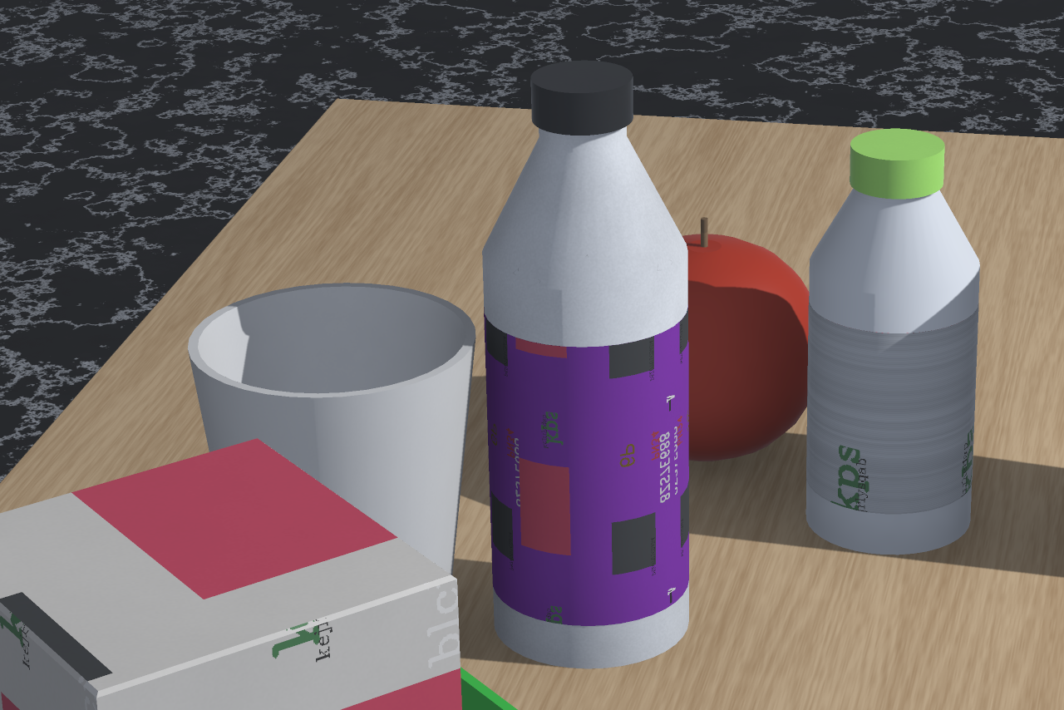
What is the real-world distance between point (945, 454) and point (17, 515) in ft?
1.525

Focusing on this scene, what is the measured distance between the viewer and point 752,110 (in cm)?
358.5

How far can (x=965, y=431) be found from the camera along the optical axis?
101.2cm

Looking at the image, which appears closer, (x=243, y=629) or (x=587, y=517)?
(x=243, y=629)

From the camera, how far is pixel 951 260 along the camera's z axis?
98.6cm

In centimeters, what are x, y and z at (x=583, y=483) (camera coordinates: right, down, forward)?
(1.6, 3.8, 92.7)

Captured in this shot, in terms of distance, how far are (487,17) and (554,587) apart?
9.952 ft

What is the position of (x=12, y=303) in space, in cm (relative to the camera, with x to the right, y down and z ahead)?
(-52.2, -5.1, 310.4)

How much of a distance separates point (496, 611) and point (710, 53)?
2.856 m

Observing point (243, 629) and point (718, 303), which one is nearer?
point (243, 629)

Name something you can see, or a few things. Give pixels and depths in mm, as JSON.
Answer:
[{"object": "bottle", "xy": [587, 388], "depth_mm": 914}]

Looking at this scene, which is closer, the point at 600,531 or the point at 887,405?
the point at 600,531

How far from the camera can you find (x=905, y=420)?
997 millimetres

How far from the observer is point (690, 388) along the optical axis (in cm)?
104.2

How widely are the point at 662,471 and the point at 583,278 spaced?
7.1 cm

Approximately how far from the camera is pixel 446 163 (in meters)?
1.368

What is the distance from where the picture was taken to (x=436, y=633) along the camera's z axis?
581 millimetres

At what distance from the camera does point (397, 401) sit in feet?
2.927
